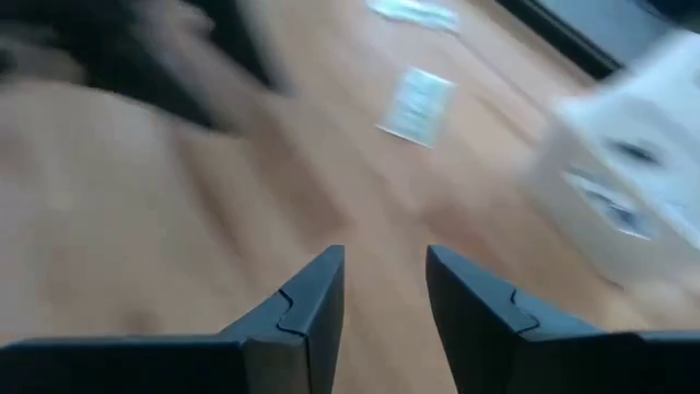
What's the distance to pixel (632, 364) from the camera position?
approx. 3.7 centimeters
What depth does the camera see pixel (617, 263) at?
approx. 24.2 centimeters
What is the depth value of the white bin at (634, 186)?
approx. 20.9 centimeters
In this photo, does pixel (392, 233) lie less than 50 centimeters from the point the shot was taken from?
yes
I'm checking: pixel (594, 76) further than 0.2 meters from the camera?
yes
